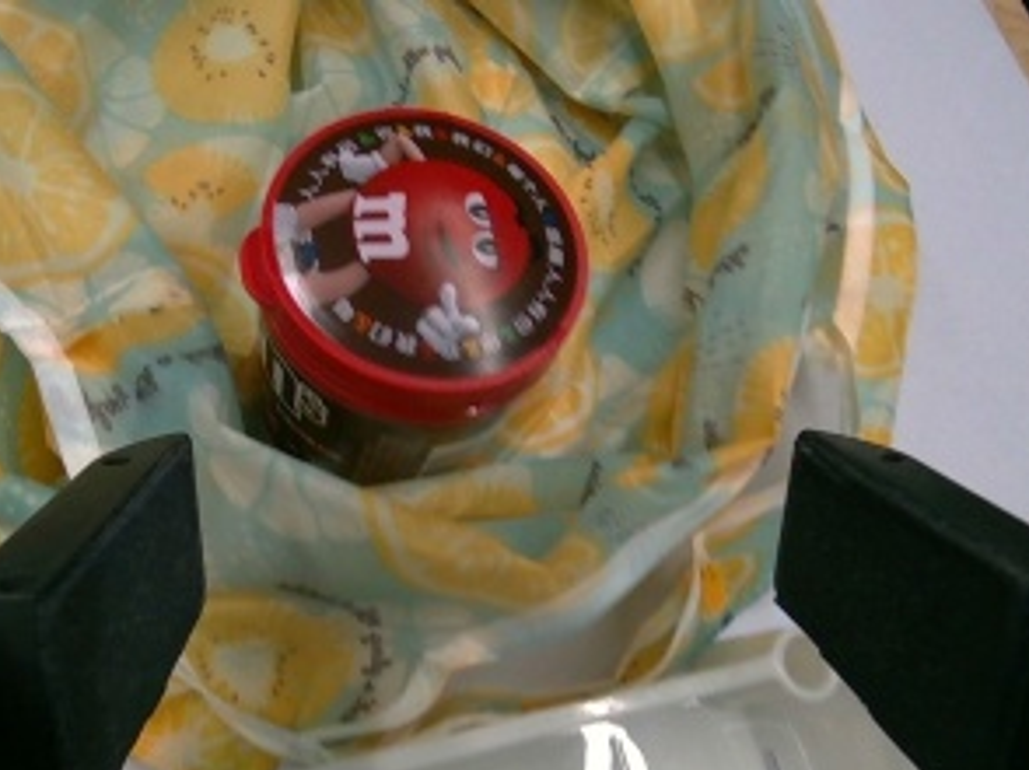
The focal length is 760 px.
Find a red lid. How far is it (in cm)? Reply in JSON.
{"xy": [414, 253], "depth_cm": 14.0}
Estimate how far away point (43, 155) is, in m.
0.16
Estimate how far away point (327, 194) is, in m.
0.14
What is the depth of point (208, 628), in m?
0.16
